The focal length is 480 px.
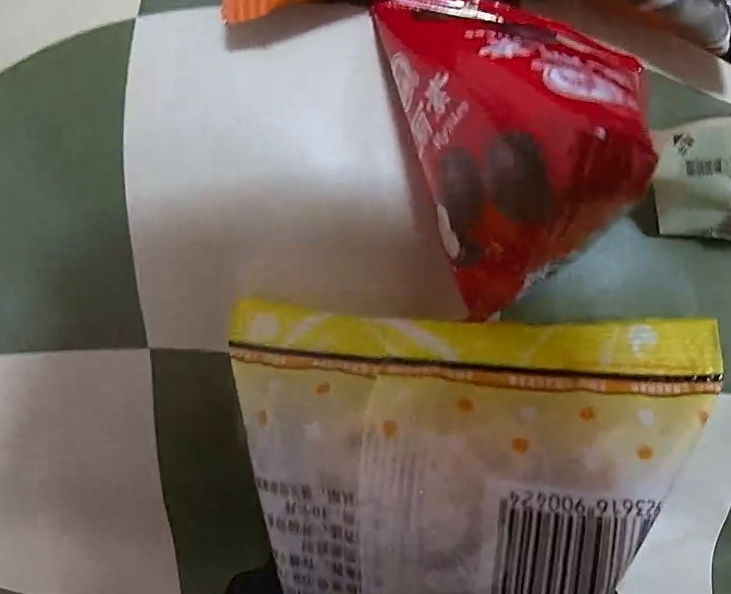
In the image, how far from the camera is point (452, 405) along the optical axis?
6.8cm

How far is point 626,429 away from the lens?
0.196 feet

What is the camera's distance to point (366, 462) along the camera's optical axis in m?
0.07

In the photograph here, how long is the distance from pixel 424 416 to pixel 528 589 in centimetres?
3.2

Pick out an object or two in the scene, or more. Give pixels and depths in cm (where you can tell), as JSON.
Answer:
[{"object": "checked cloth", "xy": [22, 223]}, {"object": "pale yellow snack packet", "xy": [475, 434], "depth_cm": 6.6}, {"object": "red chocolate packet", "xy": [512, 145]}]

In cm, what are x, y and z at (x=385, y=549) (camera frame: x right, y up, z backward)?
(0.3, -3.9, -6.7)

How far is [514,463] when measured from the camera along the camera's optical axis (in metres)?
0.06

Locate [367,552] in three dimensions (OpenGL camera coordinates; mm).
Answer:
(0, -40, -68)

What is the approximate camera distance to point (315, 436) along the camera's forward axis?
0.239ft

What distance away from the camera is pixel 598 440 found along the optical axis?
0.06 metres

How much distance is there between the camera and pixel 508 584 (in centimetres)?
6.0

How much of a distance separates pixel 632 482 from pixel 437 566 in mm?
33

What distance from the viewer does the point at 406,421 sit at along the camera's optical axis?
0.07 meters
